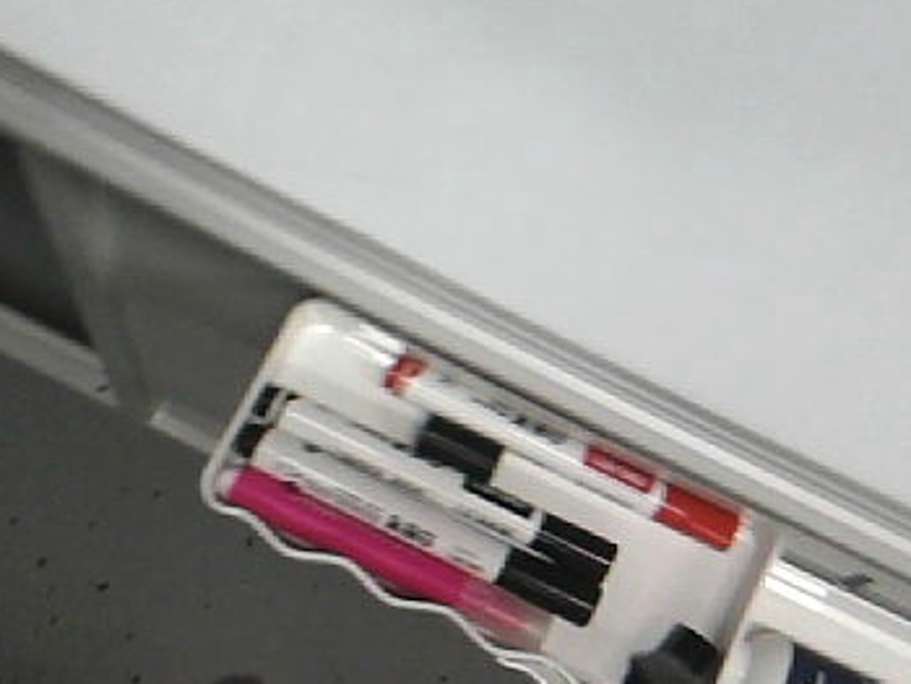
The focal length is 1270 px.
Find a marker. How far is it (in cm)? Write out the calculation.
Location: (417, 573)
Edge pixels: (219, 477), (543, 638)
Size in pixels = √((543 - 219)² + (638 - 477)²) = 362 px
Physical size ≈ 13.1 cm
Depth = focal length × physical size / size in pixels = 1270 × 13.1 / 362 = 46.0 cm
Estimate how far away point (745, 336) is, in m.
0.305
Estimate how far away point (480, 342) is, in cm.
32.3
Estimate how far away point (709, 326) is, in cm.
30.7
